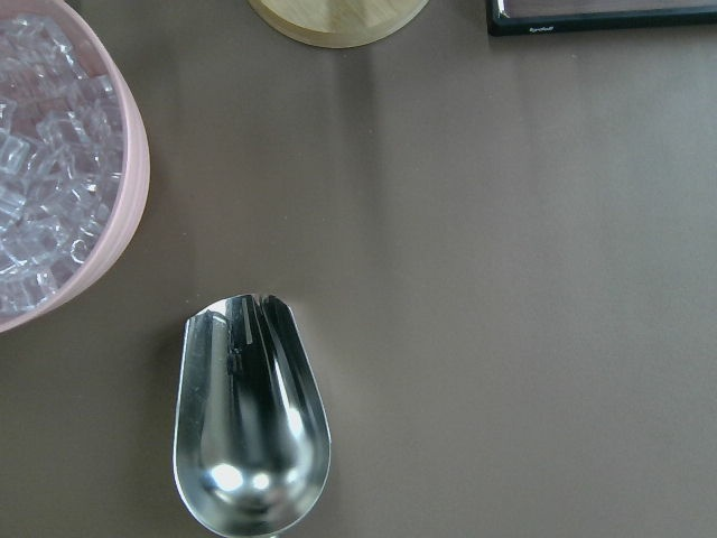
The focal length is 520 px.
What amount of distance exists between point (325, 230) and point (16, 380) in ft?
0.788

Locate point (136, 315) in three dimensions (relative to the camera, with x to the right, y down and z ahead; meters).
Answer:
(-0.155, 0.033, 0.360)

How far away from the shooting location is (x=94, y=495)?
0.356m

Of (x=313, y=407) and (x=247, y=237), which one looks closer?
(x=313, y=407)

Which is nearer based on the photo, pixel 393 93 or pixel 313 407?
pixel 313 407

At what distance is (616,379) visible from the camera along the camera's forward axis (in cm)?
34.7

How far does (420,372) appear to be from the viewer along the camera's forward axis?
352 millimetres

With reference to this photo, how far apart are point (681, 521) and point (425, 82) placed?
34.3cm

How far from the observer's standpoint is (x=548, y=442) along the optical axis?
0.348 metres

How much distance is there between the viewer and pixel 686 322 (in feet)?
1.139

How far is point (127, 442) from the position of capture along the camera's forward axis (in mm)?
357

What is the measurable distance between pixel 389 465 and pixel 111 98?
0.290 meters

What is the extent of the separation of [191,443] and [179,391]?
0.032 metres

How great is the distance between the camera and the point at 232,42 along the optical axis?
1.194ft

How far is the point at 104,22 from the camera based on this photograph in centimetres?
36.7

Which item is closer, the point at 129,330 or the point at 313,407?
the point at 313,407

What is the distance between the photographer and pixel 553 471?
347 millimetres

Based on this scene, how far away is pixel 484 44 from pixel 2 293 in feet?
1.114

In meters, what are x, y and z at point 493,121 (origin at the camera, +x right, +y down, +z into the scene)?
(0.092, -0.100, 0.356)

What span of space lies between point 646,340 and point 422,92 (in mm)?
226

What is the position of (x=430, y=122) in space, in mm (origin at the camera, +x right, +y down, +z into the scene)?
(49, -100, 358)
